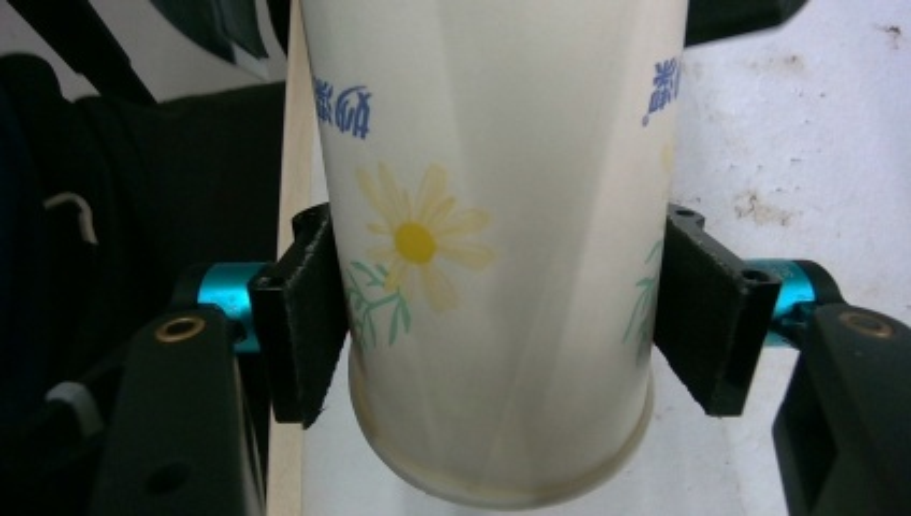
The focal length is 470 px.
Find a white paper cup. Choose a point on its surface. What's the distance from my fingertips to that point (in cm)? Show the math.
Where the fingertips would meet: at (492, 284), depth ≈ 11.2 cm
White paper cup: at (495, 102), depth ≈ 6.2 cm
Forward = object depth - fingertip depth = 6.2 - 11.2 = -5.0 cm
Right of the fingertips ≈ -0.4 cm
Down from the fingertips ≈ -2.7 cm
Distance = sqrt(forward^2 + right^2 + down^2) = sqrt((-5.0)^2 + (-0.4)^2 + (-2.7)^2) = 5.7 cm
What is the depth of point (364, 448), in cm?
15.6
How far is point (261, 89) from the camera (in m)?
0.36
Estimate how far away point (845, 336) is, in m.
0.06
